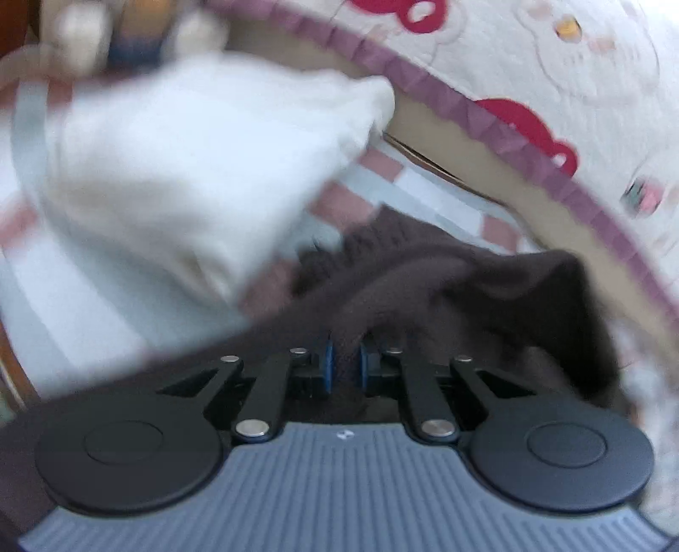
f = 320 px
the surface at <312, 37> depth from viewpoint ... 43.5 centimetres
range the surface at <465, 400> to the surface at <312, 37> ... 56.3 centimetres
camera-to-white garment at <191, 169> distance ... 18.4 centimetres
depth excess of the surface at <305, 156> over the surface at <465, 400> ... 18.6 centimetres
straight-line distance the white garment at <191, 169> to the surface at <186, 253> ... 5.5 centimetres
